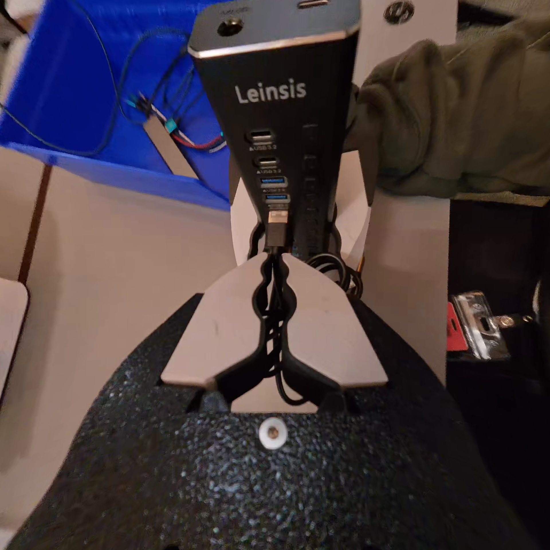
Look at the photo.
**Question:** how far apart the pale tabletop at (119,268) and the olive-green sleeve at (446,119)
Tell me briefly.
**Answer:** approx 0.41 m

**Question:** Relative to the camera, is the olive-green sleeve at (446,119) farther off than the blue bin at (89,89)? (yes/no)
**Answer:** No

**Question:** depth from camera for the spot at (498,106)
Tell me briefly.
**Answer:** 0.19 m or so.

